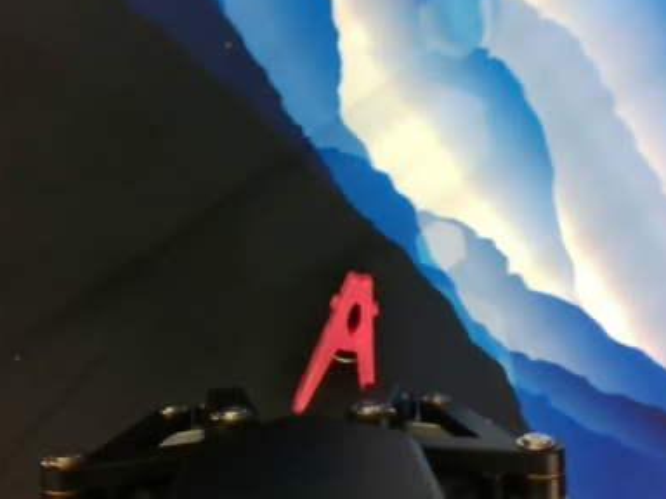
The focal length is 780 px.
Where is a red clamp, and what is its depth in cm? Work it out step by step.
Location: (349, 328)
Edge pixels: (320, 339), (374, 360)
Size in pixels = √((374 − 320)² + (360 − 339)²) = 58 px
True size ≈ 2.2 cm
Depth = focal length × true size / size in pixels = 780 × 2.2 / 58 = 29.6 cm
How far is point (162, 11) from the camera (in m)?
0.283
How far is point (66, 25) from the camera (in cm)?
28.3
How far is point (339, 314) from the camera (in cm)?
28.9
